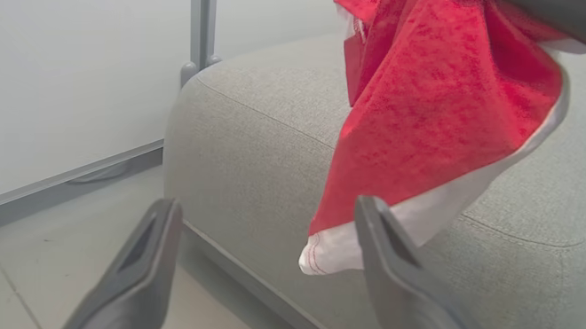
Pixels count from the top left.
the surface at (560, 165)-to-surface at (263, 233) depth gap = 9.0 centimetres.
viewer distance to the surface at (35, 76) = 66.2 centimetres.
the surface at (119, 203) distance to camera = 83.9 centimetres.
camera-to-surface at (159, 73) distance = 85.5 centimetres.
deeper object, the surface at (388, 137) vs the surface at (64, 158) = The surface at (64, 158).
